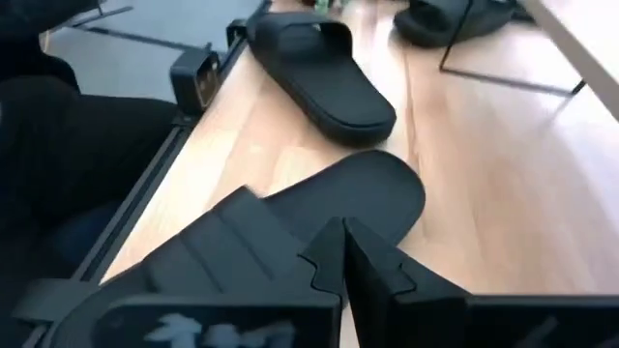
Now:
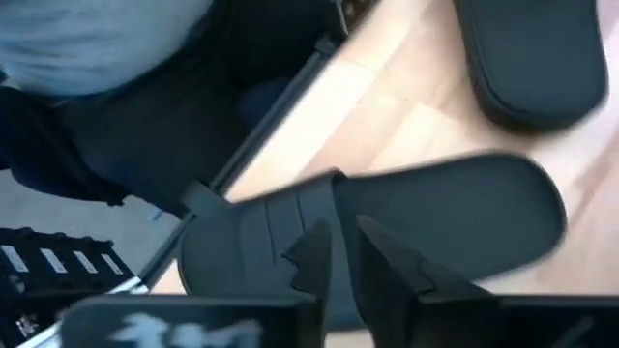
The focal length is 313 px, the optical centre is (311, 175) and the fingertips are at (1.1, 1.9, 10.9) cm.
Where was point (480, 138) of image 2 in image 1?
[339, 155]
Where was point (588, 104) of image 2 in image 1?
[392, 116]
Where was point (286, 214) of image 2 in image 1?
[215, 236]
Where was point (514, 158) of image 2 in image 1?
[375, 151]
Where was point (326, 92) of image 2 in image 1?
[198, 153]
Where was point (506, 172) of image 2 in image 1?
[373, 163]
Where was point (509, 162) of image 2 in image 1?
[373, 155]
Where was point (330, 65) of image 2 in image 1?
[195, 131]
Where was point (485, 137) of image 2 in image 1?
[342, 155]
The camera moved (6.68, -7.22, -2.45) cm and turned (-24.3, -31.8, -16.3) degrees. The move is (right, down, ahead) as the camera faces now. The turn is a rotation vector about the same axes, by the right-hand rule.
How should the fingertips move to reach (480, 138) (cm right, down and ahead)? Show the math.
In image 1: (339, 155)
Lens distortion: small
Corrected for the turn = (339, 155) rotated by (24.3, 31.8, 16.3) degrees = (600, 26)
Disparity in x = 600 - 480 = 120 px
Pixels from centre = 600 - 311 = 289 px
Depth = (focal length × move right - pixels from centre × move ahead) / disparity = (313 × 6.68 - 289 × (-2.45)) / 120 = (2090.84 - (-708.05)) / 120 = 2798.89 / 120 = 23.3 cm
Right of the camera = (x - centre x) × depth / focal length = (480 - 311) × 23.3 / 313 = 12.6 cm
Down from the camera = (y - centre y) × depth / focal length = (138 - 175) × 23.3 / 313 = -2.8 cm
From the fingertips = (right, down, depth) - fingertips = (12.6, -2.8, 23.3) - (1.1, 1.9, 10.9) = (11.5, -4.7, 12.4) cm
Would the fingertips close on that exact spot? no
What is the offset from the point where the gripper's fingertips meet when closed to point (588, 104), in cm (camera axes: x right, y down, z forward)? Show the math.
In image 1: (392, 116)
Lens distortion: small
Corrected for the turn = (392, 116) rotated by (24.3, 31.8, 16.3) degrees = (754, -35)
Disparity in x = 754 - 588 = 166 px
Pixels from centre = 754 - 311 = 443 px
Depth = (focal length × move right - pixels from centre × move ahead) / disparity = (313 × 6.68 - 443 × (-2.45)) / 166 = (2090.84 - (-1085.35)) / 166 = 3176.19 / 166 = 19.1 cm
Right of the camera ≈ 17.1 cm
Down from the camera ≈ -4.4 cm
From the fingertips = (right, down, depth) - fingertips = (17.1, -4.4, 19.1) - (1.1, 1.9, 10.9) = (16.0, -6.3, 8.2) cm
Would the fingertips close on that exact spot? no
